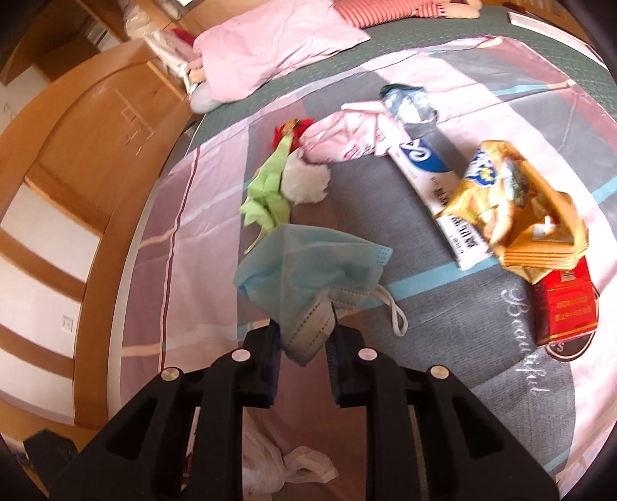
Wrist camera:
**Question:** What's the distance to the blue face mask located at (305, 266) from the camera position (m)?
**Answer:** Approximately 0.092 m.

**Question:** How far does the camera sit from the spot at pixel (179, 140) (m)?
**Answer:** Approximately 0.608 m.

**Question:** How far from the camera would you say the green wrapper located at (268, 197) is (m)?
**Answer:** Approximately 0.243 m.

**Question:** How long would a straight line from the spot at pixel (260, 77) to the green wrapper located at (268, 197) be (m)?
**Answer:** Approximately 0.501 m.

